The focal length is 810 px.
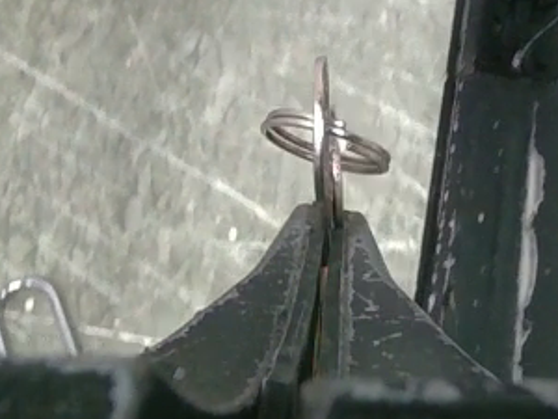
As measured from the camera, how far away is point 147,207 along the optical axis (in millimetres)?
595

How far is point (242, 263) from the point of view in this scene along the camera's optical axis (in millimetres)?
574

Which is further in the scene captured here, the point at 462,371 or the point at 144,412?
the point at 462,371

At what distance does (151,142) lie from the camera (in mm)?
618

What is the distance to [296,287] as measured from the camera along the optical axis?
10.4 cm

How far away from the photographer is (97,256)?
22.87 inches

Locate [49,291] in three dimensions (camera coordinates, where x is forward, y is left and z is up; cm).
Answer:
(57.0, 15.3, -5.4)

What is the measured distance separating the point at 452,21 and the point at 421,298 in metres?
0.247

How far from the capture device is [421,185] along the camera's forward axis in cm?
59.6

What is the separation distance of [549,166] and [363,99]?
153 millimetres

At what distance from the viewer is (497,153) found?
0.602 metres

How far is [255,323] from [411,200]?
0.509 metres

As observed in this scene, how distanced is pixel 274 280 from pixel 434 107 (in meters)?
0.539

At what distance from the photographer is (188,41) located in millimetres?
657

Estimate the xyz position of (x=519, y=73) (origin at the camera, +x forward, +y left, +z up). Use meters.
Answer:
(0.628, -0.196, 0.110)

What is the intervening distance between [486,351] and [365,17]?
0.958 feet

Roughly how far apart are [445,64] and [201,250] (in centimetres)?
24.7

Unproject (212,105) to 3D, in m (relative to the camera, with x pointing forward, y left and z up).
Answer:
(0.630, 0.050, 0.082)

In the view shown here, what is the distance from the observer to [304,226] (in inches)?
5.16
